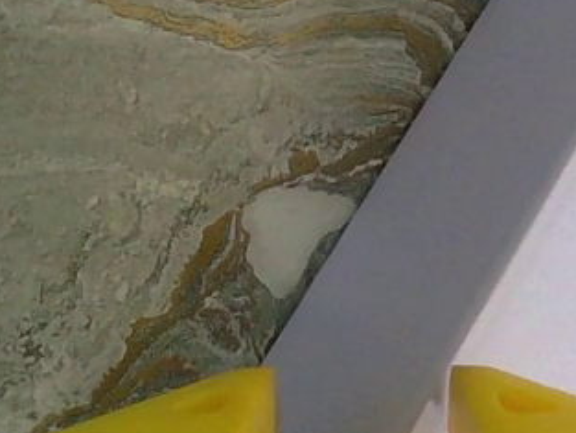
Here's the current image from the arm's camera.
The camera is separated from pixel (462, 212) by 10.8 cm.
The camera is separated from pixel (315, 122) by 12.5 cm.
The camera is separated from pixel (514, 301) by 9.9 cm.
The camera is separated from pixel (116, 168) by 11.3 cm.
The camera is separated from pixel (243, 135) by 12.0 cm.
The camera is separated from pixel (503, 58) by 11.8 cm.
